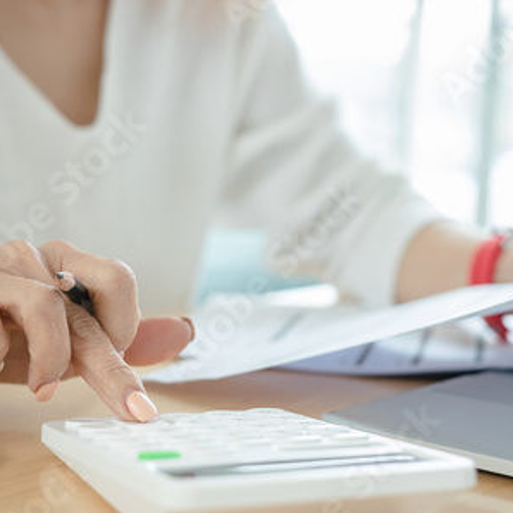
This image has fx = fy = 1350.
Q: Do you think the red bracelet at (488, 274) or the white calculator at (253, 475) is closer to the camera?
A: the white calculator
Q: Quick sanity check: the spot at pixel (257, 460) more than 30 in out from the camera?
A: no
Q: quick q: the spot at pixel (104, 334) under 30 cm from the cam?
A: no
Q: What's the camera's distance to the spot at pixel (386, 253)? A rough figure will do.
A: about 96 cm
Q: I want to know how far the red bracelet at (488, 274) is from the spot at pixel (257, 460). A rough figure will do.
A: about 40 cm
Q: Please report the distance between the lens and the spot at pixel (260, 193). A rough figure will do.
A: about 115 cm
